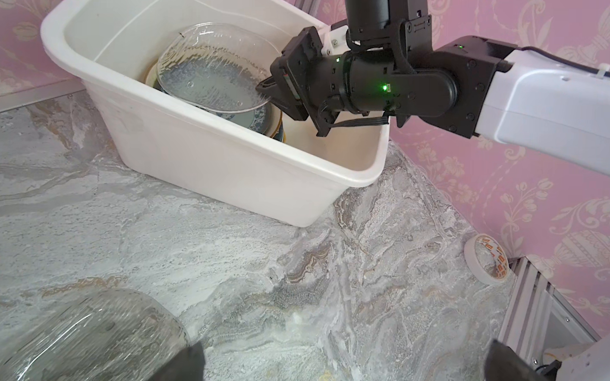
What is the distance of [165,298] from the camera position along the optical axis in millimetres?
364

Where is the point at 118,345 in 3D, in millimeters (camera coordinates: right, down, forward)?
(-191, 152, 333)

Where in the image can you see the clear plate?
(211, 69)

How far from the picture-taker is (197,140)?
12.38 inches

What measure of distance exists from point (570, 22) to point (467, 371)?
0.521 meters

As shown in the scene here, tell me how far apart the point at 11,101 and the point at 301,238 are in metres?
0.402

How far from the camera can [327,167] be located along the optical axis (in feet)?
0.965

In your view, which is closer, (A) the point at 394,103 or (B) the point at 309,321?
(A) the point at 394,103

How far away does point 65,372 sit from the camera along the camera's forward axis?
1.027 feet

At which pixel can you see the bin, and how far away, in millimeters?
(225, 164), 343 millimeters

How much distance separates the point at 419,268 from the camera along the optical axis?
48.8 cm

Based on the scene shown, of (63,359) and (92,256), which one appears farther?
(92,256)

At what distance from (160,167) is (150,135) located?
0.211 ft

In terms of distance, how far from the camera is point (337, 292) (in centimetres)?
42.6

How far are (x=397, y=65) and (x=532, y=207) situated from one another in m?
0.492

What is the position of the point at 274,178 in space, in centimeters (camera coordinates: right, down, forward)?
(-3.2, -1.3, 34.1)

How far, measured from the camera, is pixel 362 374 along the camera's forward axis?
38.2 cm

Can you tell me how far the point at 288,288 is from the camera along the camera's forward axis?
40.8 centimetres

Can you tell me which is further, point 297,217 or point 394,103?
point 297,217
